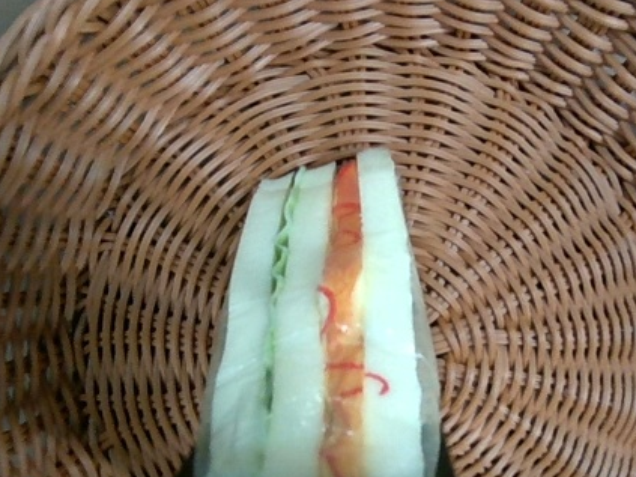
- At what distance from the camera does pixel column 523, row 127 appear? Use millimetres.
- About 209 mm.
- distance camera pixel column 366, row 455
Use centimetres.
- Somewhere near 11.8 cm.
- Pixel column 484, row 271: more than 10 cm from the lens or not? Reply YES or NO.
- YES.
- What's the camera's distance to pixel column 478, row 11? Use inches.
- I'd estimate 7.6 in.
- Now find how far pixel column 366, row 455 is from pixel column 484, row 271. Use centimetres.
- I get 10.7 cm.
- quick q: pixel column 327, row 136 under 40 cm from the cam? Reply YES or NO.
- YES.
